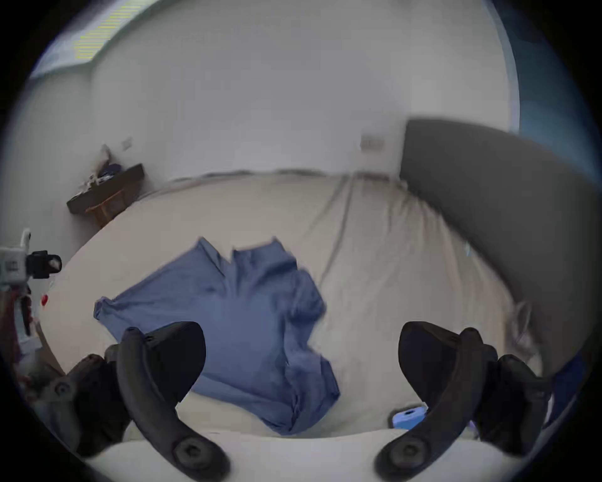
1. What's the distance to the spot at pixel (392, 140) from the camera position? Answer in a sentence.
Relative to the camera, the spot at pixel (392, 140) sits at a depth of 1061 millimetres.
2. In terms of distance to the camera, which is greater: the spot at pixel (336, 229) or the spot at pixel (347, 177)? Answer in a sentence.
Comparing the spot at pixel (347, 177) and the spot at pixel (336, 229), the more distant object is the spot at pixel (347, 177).
3. How far does the camera sit from the spot at pixel (151, 200)? Answer in a sentence.
In camera coordinates, the spot at pixel (151, 200) has a depth of 905 millimetres.
4. Give the depth of the spot at pixel (297, 349) relative to the camera. Answer in a sentence.
The image puts the spot at pixel (297, 349) at a depth of 275 millimetres.
